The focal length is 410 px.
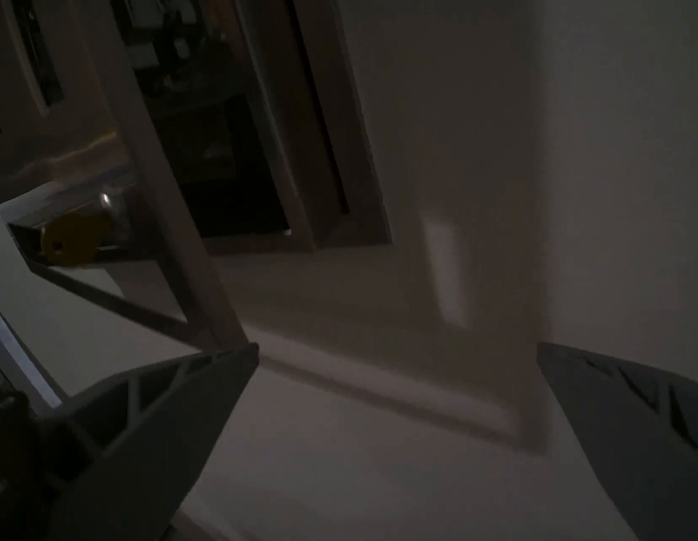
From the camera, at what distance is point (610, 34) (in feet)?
0.558

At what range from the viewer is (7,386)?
1683 millimetres

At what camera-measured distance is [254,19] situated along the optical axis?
185 millimetres

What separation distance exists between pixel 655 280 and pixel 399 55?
20.8cm

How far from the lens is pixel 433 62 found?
0.209m

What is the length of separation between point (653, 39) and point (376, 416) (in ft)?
1.189

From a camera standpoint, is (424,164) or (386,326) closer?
(424,164)

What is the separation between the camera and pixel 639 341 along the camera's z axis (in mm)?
254

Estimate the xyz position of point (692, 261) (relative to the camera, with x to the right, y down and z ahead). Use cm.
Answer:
(20.7, -0.3, 21.2)

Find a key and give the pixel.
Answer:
[76, 235]

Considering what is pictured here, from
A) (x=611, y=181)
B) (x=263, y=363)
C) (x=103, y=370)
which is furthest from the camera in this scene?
(x=103, y=370)

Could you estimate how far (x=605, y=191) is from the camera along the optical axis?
0.212 metres

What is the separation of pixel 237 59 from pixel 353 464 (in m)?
0.417

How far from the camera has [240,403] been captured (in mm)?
459

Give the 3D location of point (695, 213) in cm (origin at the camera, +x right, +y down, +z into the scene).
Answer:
(19.7, -3.0, 19.8)

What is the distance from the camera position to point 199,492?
2.181 feet

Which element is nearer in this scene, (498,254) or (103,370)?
(498,254)

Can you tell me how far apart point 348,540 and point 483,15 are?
0.664m

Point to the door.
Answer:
(53, 155)
